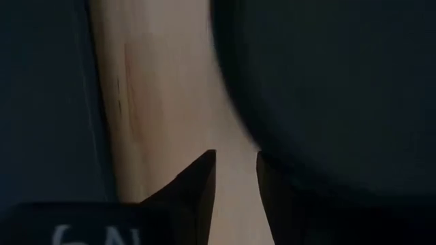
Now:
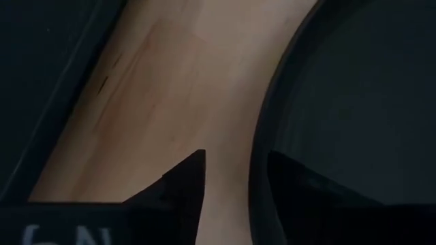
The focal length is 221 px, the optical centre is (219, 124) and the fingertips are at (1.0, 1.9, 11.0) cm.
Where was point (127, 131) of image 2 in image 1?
[154, 134]
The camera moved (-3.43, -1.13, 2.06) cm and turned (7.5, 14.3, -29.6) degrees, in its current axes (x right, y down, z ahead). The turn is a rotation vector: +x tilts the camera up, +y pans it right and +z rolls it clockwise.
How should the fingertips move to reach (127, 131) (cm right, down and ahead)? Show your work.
Match in image 1: (154, 134)
Lens distortion: small
Corrected for the turn = (154, 134) rotated by (-7.5, -14.3, 29.6) degrees = (86, 112)
Parallax in x = 86 - 127 = -41 px
Pixels from centre = 86 - 219 = -133 px
Depth = (focal length · move right - pixels from centre · move ahead) / parallax = (221 · (-3.43) - (-133) · 2.06) / (-41) = (-758.03 - (-273.98)) / (-41) = -484.05 / (-41) = 11.8 cm
Right of the camera = (x - centre x) · depth / focal length = (127 - 219) · 11.8 / 221 = -4.9 cm
Down from the camera = (y - centre y) · depth / focal length = (131 - 124) · 11.8 / 221 = 0.4 cm
From the fingertips = (right, down, depth) - fingertips = (-4.9, 0.4, 11.8) - (1.0, 1.9, 11.0) = (-5.9, -1.5, 0.8) cm
Between the fingers? no
